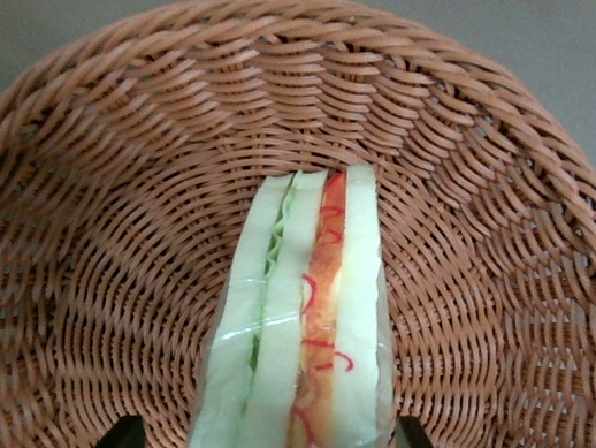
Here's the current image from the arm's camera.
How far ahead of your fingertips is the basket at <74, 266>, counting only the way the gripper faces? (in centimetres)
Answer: 5.2 cm.
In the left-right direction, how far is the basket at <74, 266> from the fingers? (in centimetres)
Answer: 9.5 cm to the left.
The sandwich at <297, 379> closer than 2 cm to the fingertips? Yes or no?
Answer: No.
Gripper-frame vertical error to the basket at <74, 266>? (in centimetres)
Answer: 5.2 cm up.
